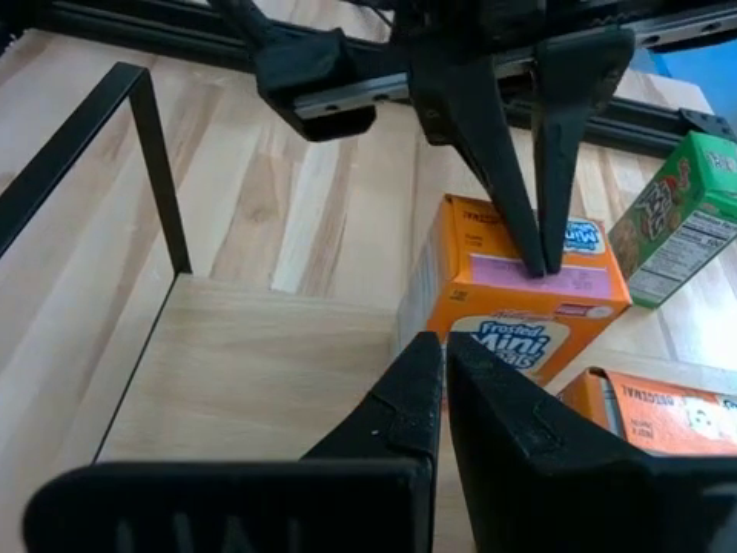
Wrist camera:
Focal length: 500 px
Question: How much is the distance from pixel (310,26) to pixel (472,404) in cm? Round it. Tell me briefly.
Answer: They're about 58 centimetres apart.

Question: Which of these two is further from the camera: pixel (419,223), pixel (472,404)? Tell me briefly.
Answer: Pixel (419,223) is further away.

Question: pixel (310,26) further from lens than pixel (573,432)
True or false?
Answer: True

Question: How far is pixel (232,394) from where the picture was taken in cm? Round it. Tell me briefly.
Answer: Estimated at 26 centimetres.

Question: Given pixel (413,197) and pixel (444,327), return the one farther from the camera. Tell me briefly.
Answer: Pixel (413,197) is the farther one.

